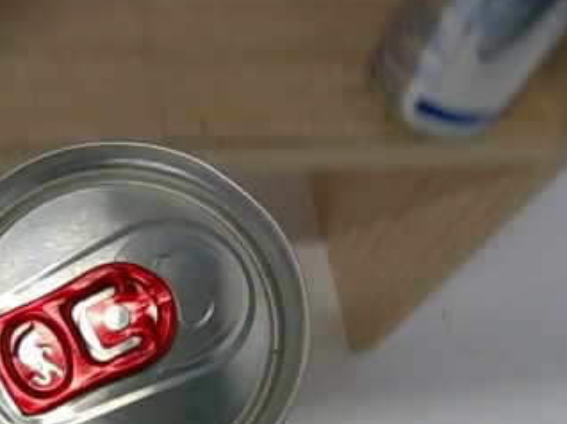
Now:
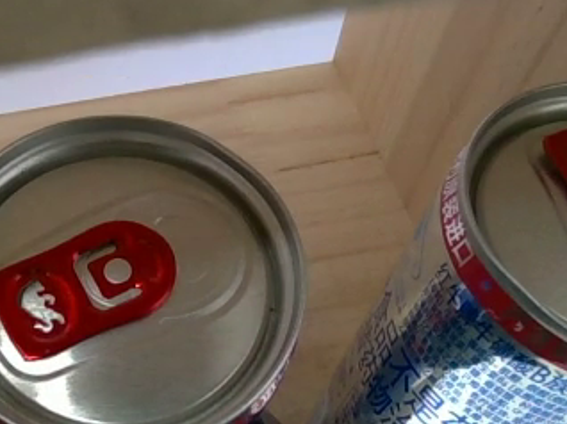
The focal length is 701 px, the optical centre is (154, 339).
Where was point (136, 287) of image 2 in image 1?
moved
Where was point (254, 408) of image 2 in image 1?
moved
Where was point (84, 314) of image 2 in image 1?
moved
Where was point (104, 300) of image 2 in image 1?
moved
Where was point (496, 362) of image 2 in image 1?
out of view
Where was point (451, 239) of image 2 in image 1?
out of view
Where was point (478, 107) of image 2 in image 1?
out of view
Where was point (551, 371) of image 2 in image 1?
out of view
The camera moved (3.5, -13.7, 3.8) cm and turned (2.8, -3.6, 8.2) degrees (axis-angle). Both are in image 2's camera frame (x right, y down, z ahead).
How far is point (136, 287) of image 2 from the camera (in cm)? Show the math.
Match in image 1: it moved, so can't triangulate
Depth by eye ≈ 11.1 cm
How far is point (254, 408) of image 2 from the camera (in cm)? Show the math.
Match in image 1: it moved, so can't triangulate
Depth by eye ≈ 11.0 cm
